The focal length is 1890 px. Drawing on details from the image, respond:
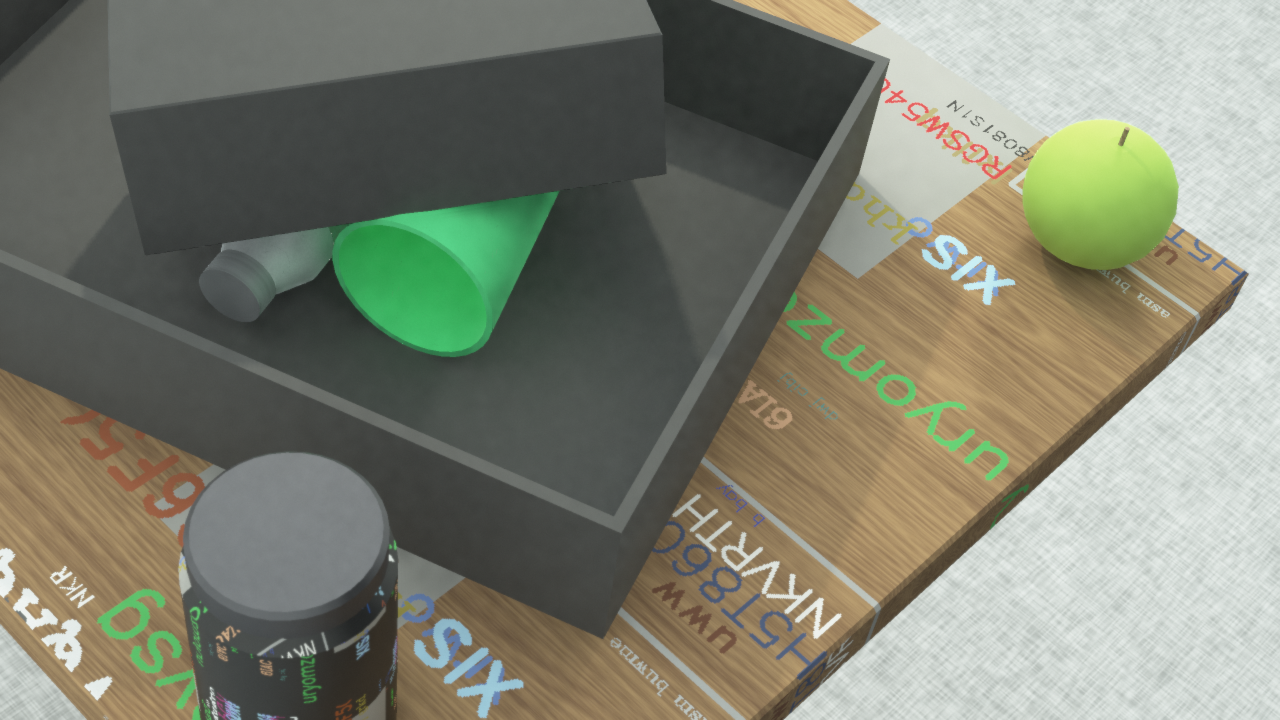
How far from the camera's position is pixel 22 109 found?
35.37 inches

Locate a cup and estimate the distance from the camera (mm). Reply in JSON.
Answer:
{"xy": [430, 280], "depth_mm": 846}

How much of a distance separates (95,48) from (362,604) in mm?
432

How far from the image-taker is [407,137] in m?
0.756

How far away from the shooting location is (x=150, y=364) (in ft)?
2.461

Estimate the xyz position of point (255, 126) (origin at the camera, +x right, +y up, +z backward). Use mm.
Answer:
(-150, 91, -737)

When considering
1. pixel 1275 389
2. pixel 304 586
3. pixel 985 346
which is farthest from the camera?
pixel 1275 389

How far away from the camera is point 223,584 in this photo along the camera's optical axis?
1.965ft

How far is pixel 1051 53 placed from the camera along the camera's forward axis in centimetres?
223.8

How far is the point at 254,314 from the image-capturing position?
0.810 metres

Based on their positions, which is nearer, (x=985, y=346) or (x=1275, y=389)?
(x=985, y=346)

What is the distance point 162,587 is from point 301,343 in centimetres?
13.3

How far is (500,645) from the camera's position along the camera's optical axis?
29.29 inches

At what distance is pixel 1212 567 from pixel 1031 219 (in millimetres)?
999

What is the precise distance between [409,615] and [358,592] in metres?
0.147

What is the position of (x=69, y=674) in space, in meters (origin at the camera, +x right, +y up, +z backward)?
(-0.217, -0.119, -0.719)

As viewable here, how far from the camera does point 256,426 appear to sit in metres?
0.749

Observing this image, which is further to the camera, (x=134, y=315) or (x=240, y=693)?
(x=134, y=315)
